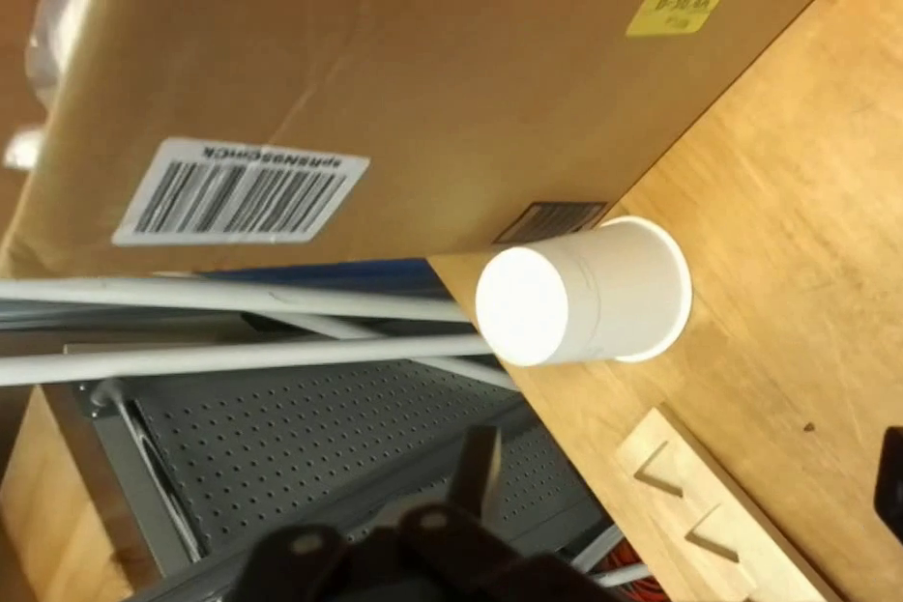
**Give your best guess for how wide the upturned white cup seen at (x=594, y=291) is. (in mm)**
Around 71 millimeters

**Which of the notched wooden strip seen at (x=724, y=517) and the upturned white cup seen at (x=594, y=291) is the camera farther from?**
The notched wooden strip

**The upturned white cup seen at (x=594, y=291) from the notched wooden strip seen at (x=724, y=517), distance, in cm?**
Around 16 centimeters

